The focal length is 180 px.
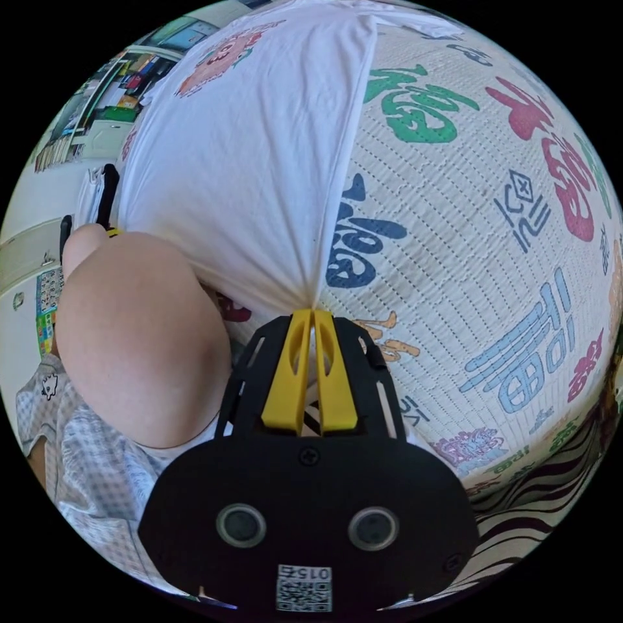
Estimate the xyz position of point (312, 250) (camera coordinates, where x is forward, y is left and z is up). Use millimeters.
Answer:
(141, 0, 53)

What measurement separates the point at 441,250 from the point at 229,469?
16.3 centimetres

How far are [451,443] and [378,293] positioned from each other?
0.220 metres

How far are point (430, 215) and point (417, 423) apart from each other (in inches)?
8.14

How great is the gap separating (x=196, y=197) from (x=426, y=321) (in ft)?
0.884

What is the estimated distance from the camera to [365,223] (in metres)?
0.120

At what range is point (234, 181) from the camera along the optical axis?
14.0 centimetres

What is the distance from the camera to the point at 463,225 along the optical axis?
9.3cm

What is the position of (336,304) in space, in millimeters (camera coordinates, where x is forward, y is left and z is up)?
(152, -20, 9)

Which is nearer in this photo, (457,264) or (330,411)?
(330,411)

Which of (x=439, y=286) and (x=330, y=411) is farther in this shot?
(x=439, y=286)

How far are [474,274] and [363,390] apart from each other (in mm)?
121

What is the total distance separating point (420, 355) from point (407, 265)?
0.077 m

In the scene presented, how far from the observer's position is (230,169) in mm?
136

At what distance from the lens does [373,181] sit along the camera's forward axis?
105mm

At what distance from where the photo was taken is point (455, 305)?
4.47 inches

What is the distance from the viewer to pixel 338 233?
0.129 meters

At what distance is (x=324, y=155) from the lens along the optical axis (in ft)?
0.353

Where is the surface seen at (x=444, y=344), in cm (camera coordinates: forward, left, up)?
(12.6, -10.9, -2.4)

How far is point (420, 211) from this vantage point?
10.2 centimetres

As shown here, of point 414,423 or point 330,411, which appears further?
point 414,423

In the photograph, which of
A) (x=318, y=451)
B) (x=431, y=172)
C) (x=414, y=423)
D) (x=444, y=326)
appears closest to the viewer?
(x=318, y=451)

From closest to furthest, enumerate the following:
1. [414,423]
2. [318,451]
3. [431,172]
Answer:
[318,451] → [431,172] → [414,423]
